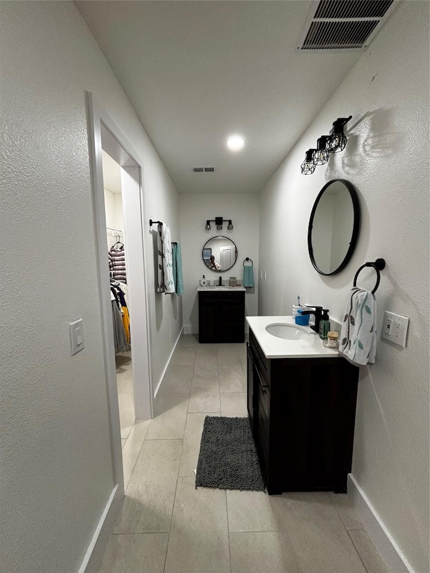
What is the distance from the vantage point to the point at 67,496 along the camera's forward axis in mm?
879

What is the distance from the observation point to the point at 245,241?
4.10m

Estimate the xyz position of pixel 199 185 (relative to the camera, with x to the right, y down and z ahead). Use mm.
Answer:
(-229, -1539, 3469)

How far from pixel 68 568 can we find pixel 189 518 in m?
0.63

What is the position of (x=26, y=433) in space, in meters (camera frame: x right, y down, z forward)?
(-0.57, 0.45, 0.69)

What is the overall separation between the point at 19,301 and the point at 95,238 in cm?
52

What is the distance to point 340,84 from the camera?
4.71 feet

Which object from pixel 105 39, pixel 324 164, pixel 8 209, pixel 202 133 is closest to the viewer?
pixel 8 209

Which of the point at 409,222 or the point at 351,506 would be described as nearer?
the point at 409,222

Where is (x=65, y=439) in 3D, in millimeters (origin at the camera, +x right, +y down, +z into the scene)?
(-570, 584, 872)

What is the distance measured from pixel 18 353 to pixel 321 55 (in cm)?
195

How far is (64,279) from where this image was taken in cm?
89

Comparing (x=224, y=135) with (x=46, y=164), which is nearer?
(x=46, y=164)

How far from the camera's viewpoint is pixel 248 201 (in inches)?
157

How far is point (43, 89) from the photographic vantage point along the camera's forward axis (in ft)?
2.56

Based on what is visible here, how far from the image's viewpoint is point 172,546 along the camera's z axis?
115cm

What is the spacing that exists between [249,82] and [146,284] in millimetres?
1576

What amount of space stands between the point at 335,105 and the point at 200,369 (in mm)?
2833

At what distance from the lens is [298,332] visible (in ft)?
5.84

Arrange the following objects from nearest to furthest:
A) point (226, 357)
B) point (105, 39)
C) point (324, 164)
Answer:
point (105, 39), point (324, 164), point (226, 357)

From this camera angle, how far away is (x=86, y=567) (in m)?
0.96

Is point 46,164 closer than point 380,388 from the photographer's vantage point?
Yes

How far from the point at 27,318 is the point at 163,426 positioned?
1.69m
